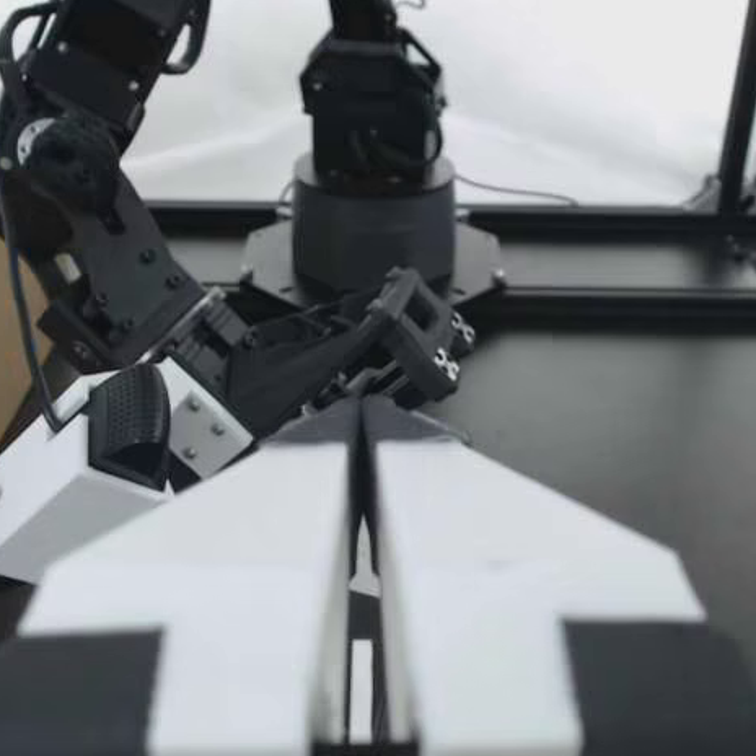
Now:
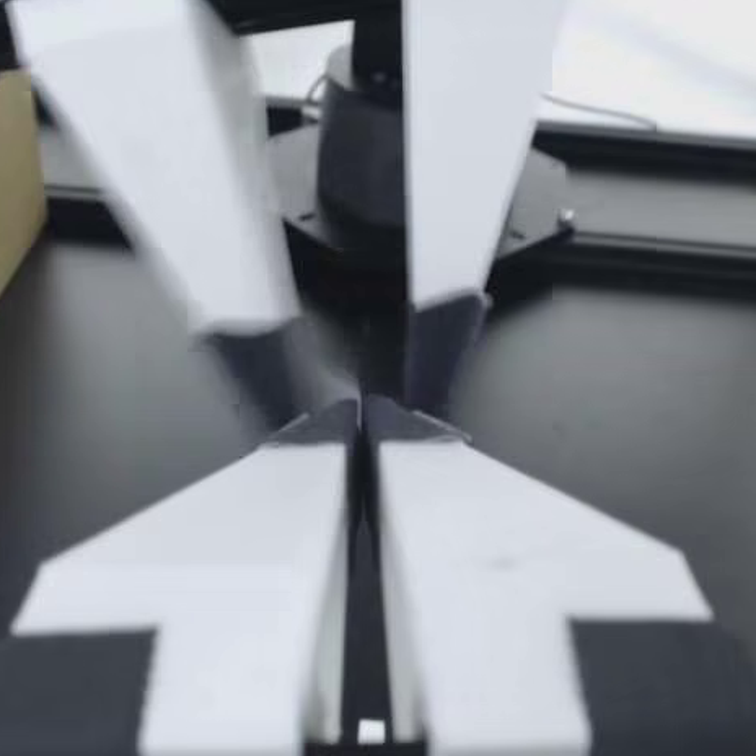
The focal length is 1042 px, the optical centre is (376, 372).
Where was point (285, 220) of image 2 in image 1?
[269, 293]
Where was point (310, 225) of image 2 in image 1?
[290, 296]
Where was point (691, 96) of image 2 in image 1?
[603, 176]
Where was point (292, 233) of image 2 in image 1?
[275, 303]
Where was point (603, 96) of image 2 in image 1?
[529, 182]
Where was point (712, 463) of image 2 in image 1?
[624, 450]
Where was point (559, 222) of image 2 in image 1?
[493, 279]
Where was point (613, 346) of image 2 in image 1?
[542, 371]
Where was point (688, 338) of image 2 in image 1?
[603, 361]
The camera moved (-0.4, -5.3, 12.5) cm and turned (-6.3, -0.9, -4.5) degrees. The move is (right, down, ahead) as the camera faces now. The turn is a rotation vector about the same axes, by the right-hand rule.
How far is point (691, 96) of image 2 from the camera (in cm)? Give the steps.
Same point in image 1: (603, 176)
Lens distortion: small
With the camera's turn undone = (603, 176) rotated by (6.3, 0.9, 4.5) degrees = (646, 73)
Shift in x = 646 - 691 = -45 px
Pixels from centre = 646 - 376 = 270 px
Depth = (focal length × move right - pixels from centre × move ahead) / shift = (1042 × (-0.4) - 270 × 12.5) / (-45) = (-416.8 - 3375) / (-45) = -3791.8 / (-45) = 84.3 cm
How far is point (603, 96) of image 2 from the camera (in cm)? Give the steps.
Same point in image 1: (529, 182)
Lens distortion: small
With the camera's turn undone = (529, 182) rotated by (6.3, 0.9, 4.5) degrees = (569, 74)
Shift in x = 569 - 603 = -34 px
Pixels from centre = 569 - 376 = 193 px
Depth = (focal length × move right - pixels from centre × move ahead) / shift = (1042 × (-0.4) - 193 × 12.5) / (-34) = (-416.8 - 2412.5) / (-34) = -2829.3 / (-34) = 83.2 cm
